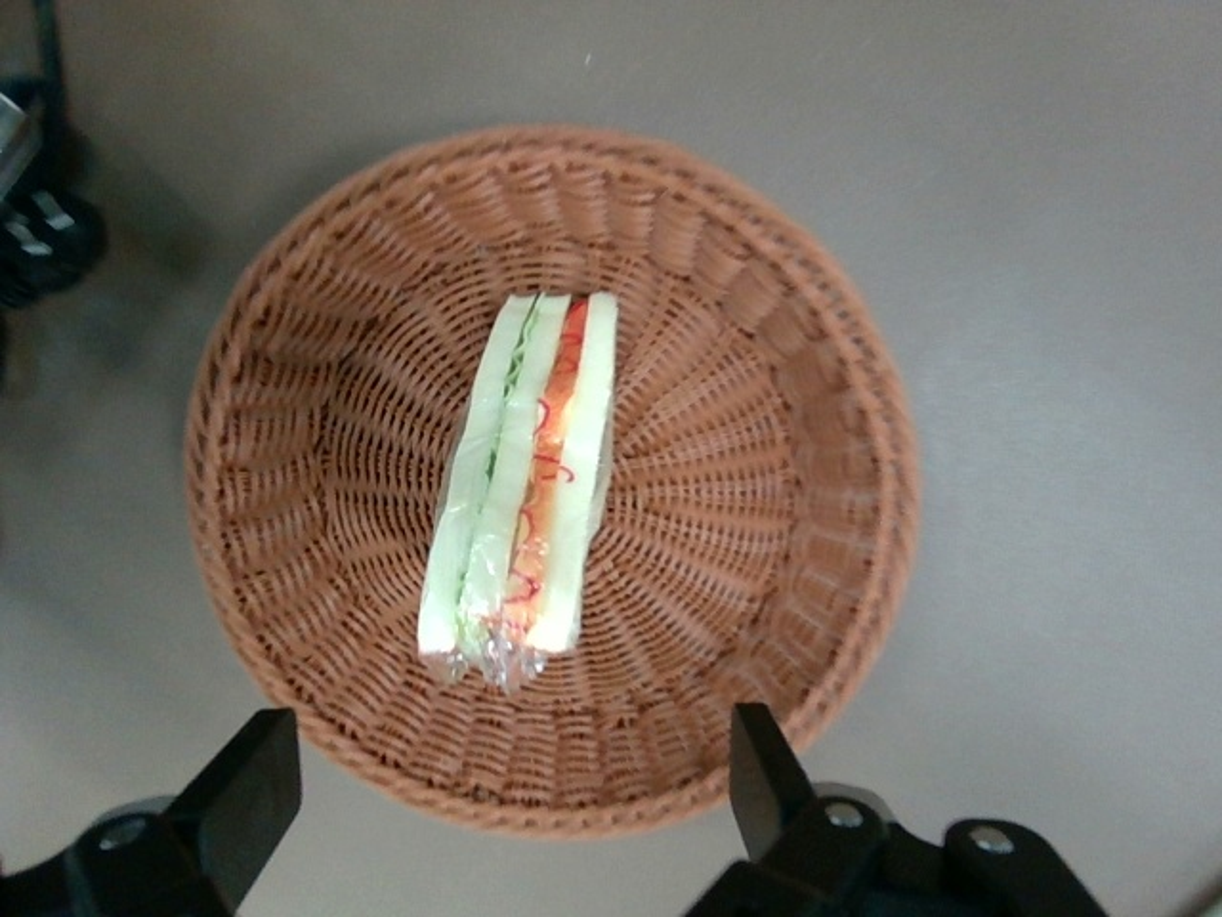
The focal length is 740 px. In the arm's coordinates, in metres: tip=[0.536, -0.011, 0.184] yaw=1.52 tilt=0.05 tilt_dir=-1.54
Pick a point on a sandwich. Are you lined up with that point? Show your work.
Sandwich: at (522, 488)
Spot straight below the gripper: (588, 591)
Gap right in the image ≈ -0.023 m
Gap up in the image ≈ 0.031 m
Image right, in the arm's axes = (cos(yaw), sin(yaw)) = (cos(1.52), sin(1.52)) = (0.051, 0.999)
Image up, in the arm's axes = (-sin(yaw), cos(yaw)) = (-0.999, 0.051)
Move = gap right × image right + gap up × image up = -0.023 × (0.051, 0.999) + 0.031 × (-0.999, 0.051) = (-0.032, -0.021) m
Goal = tip + move = (0.536, -0.011) + (-0.032, -0.021) = (0.504, -0.032) m
Length of the move = √((-0.032)² + (-0.021)²) = 0.038 m
Lined up (within 0.02 m)? 0.038 ≥ 0.02, so no
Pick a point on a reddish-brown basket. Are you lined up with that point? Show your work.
Reddish-brown basket: at (804, 400)
Spot straight below the gripper: (588, 591)
Gap right in the image ≈ 0.084 m
Gap up in the image ≈ 0.053 m
Image right, in the arm's axes = (cos(yaw), sin(yaw)) = (cos(1.52), sin(1.52)) = (0.051, 0.999)
Image up, in the arm's axes = (-sin(yaw), cos(yaw)) = (-0.999, 0.051)
Move = gap right × image right + gap up × image up = 0.084 × (0.051, 0.999) + 0.053 × (-0.999, 0.051) = (-0.049, 0.087) m
Goal = tip + move = (0.536, -0.011) + (-0.049, 0.087) = (0.487, 0.076) m
Length of the move = √((-0.049)² + 0.087²) = 0.100 m
Lined up (within 0.02 m)? 0.100 ≥ 0.02, so no
